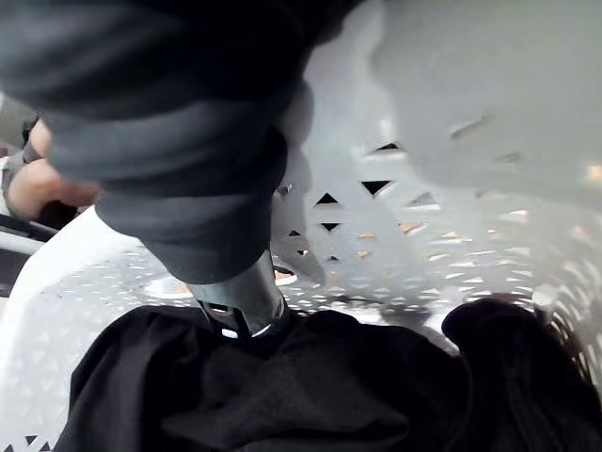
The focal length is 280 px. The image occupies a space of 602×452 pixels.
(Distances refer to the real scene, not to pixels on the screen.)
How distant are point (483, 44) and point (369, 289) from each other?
0.304ft

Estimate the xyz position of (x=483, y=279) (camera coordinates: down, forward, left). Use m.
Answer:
(0.015, 0.103, -0.069)

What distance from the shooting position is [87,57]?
3.7 cm

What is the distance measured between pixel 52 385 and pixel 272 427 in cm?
14.0

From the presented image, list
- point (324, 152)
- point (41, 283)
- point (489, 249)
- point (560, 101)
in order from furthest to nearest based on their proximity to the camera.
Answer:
point (41, 283) → point (489, 249) → point (324, 152) → point (560, 101)

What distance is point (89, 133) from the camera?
46 millimetres

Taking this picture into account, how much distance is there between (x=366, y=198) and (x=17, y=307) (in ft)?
0.614

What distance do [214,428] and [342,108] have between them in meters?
0.131

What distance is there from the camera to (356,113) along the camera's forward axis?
6.3cm

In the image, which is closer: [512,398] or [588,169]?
[588,169]

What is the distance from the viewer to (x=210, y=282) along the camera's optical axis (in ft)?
0.242

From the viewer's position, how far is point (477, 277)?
10.3cm

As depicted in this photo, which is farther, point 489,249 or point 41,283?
point 41,283

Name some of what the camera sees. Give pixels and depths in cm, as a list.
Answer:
- perforated wall (423, 226): 8.7 cm
- black clothes (281, 386): 10.9 cm

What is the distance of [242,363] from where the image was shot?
0.455ft

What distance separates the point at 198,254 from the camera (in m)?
0.064

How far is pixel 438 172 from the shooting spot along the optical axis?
7.1 cm

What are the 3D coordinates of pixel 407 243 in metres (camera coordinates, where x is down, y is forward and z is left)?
(0.002, 0.094, -0.038)
